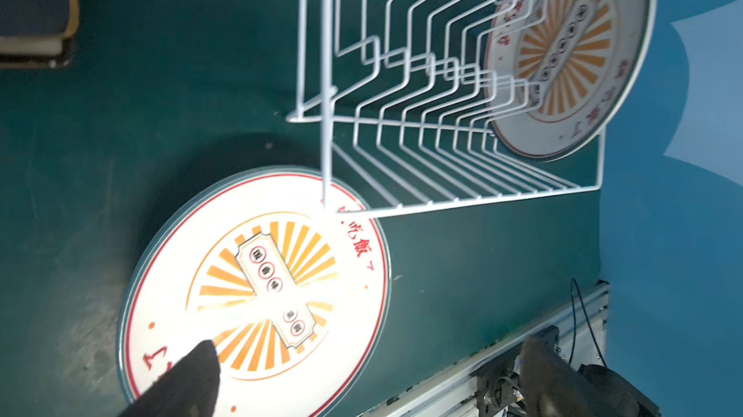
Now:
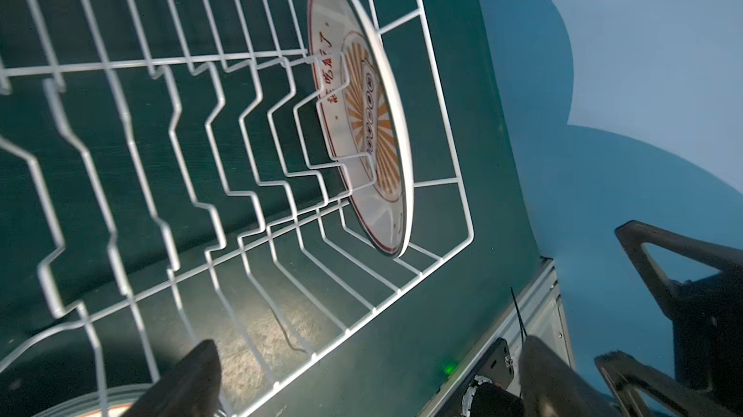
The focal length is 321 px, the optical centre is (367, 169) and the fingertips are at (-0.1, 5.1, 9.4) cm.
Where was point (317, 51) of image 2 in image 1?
out of view
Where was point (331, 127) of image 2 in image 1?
[492, 64]
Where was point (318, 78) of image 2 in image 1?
[498, 20]
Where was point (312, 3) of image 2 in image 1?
out of view
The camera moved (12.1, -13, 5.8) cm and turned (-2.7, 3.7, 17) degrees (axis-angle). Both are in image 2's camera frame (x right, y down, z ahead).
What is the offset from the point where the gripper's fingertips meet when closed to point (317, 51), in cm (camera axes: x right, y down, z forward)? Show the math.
Match in image 1: out of view, so can't triangulate
Depth by eye ≈ 27.1 cm
Right of the camera ≈ -4.3 cm
Down from the camera ≈ -9.3 cm
From the fingertips = (right, down, depth) − fingertips = (-4.3, -9.3, 27.1) − (-0.1, 5.1, 9.4) = (-4.2, -14.4, 17.7) cm
Between the fingers? no
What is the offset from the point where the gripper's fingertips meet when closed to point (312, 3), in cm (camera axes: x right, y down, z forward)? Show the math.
Match in image 1: out of view, so can't triangulate
Depth by eye ≈ 23.1 cm
Right of the camera ≈ -4.0 cm
Down from the camera ≈ -11.2 cm
From the fingertips = (right, down, depth) − fingertips = (-4.0, -11.2, 23.1) − (-0.1, 5.1, 9.4) = (-3.9, -16.3, 13.7) cm
Between the fingers? no
